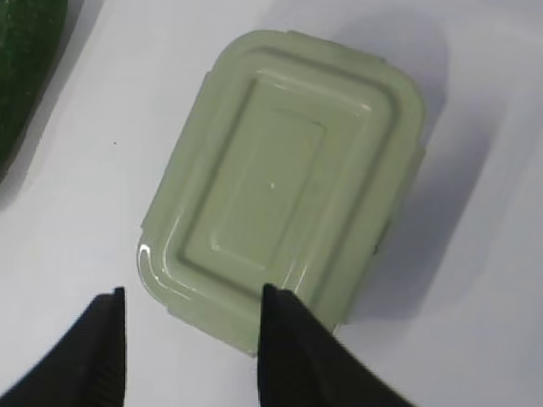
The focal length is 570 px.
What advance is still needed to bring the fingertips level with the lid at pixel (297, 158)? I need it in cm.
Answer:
roughly 14 cm
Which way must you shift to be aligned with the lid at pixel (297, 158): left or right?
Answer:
right
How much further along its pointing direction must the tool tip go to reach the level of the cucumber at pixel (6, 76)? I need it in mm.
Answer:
roughly 247 mm
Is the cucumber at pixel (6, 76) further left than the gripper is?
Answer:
yep
